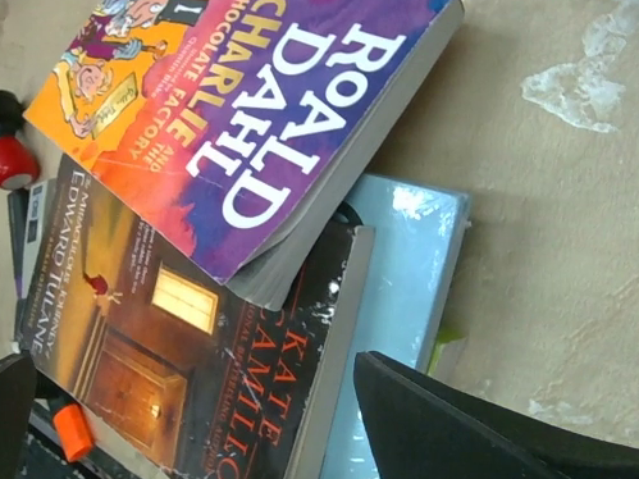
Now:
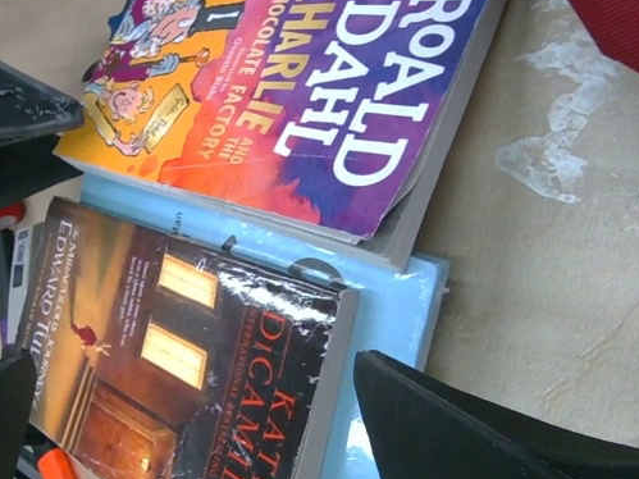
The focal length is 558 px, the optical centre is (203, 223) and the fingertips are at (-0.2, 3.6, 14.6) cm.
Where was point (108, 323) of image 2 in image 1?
[119, 271]
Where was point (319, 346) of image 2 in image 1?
[332, 286]
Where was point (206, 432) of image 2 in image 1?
[217, 376]
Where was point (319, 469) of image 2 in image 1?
[331, 411]
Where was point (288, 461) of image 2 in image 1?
[300, 402]
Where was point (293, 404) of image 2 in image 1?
[305, 344]
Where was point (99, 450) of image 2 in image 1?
[109, 398]
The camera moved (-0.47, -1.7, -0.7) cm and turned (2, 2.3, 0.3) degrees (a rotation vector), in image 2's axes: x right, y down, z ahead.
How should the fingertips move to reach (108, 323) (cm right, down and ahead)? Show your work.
In image 1: (119, 271)
Lens distortion: small
With the camera's turn undone = (119, 271) rotated by (-2, -2.3, -0.3) degrees = (96, 292)
Shift in y = 292 − 323 = -31 px
Pixels from centre = 292 − 223 = 69 px
Depth = (focal length × move down − pixels from centre × move ahead) / shift = (558 × (-1.7) − 69 × (-0.7)) / (-31) = (-948.6 − (-48.3)) / (-31) = -900.3 / (-31) = 29.0 cm
Right of the camera = (x − centre x) × depth / focal length = (108 − 203) × 29.0 / 558 = -4.9 cm
Down from the camera = (y − centre y) × depth / focal length = (323 − 223) × 29.0 / 558 = 5.2 cm
Offset = (right, down, depth) − fingertips = (-4.9, 5.2, 29.0) − (-0.2, 3.6, 14.6) = (-4.7, 1.6, 14.4) cm
Between the fingers? no
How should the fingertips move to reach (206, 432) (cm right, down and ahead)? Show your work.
In image 1: (217, 376)
Lens distortion: small
With the camera's turn undone = (217, 376) rotated by (-2, -2.3, -0.3) degrees = (195, 397)
Shift in y = 397 − 432 = -35 px
Pixels from centre = 397 − 223 = 174 px
Depth = (focal length × move down − pixels from centre × move ahead) / shift = (558 × (-1.7) − 174 × (-0.7)) / (-35) = (-948.6 − (-121.8)) / (-35) = -826.8 / (-35) = 23.6 cm
Right of the camera = (x − centre x) × depth / focal length = (206 − 203) × 23.6 / 558 = 0.1 cm
Down from the camera = (y − centre y) × depth / focal length = (432 − 223) × 23.6 / 558 = 8.8 cm
Offset = (right, down, depth) − fingertips = (0.1, 8.8, 23.6) − (-0.2, 3.6, 14.6) = (0.3, 5.2, 9.0) cm
Between the fingers? no
